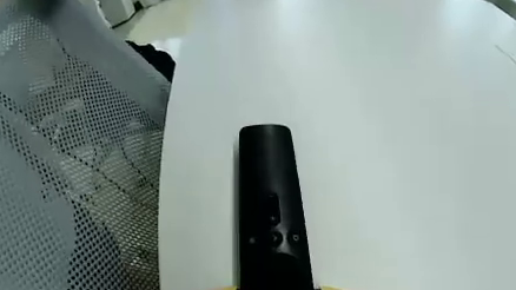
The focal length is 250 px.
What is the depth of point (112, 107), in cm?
18.7
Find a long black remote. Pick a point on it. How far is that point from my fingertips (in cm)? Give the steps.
Where the fingertips would meet: pixel (298, 278), depth ~ 12.8 cm
Long black remote: pixel (276, 285), depth ~ 10.9 cm
Forward = object depth - fingertip depth = 10.9 - 12.8 = -1.9 cm
Right of the fingertips ~ -1.2 cm
Down from the fingertips ~ -0.4 cm
Straight-line distance = sqrt(forward**2 + right**2 + down**2) = sqrt((-1.9)**2 + (-1.2)**2 + (-0.4)**2) = 2.3 cm
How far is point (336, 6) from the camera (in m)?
0.344
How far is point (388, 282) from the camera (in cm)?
12.3
